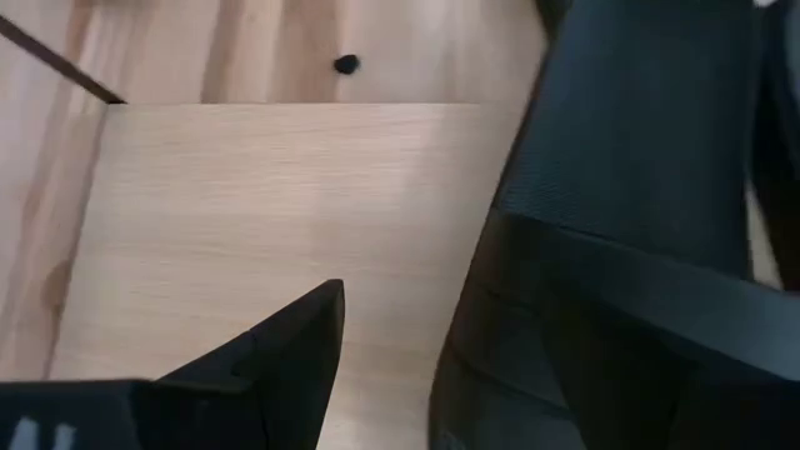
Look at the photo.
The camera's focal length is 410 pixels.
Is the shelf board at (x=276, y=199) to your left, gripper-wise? Yes.
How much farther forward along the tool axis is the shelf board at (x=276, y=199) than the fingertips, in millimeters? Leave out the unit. 84
